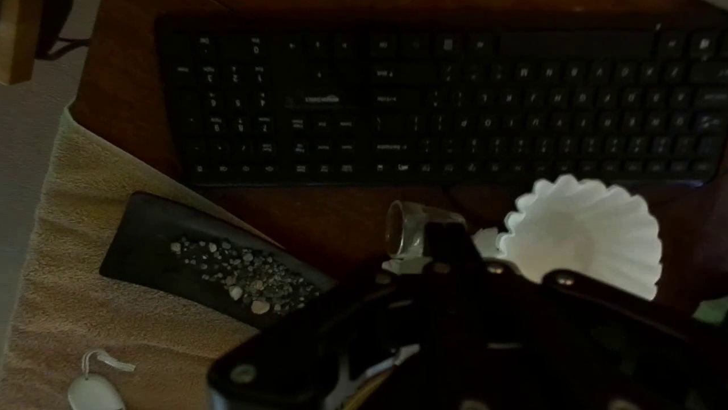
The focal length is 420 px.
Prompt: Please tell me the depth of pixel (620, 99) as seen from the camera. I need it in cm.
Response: 32.5 centimetres

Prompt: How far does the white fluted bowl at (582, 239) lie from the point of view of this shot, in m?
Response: 0.390 metres

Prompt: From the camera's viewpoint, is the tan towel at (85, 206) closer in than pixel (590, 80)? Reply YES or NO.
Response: NO

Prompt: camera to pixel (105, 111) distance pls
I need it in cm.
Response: 35.1 centimetres

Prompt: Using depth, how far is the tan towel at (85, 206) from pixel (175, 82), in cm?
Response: 15.8 centimetres

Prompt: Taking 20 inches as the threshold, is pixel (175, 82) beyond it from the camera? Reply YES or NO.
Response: NO

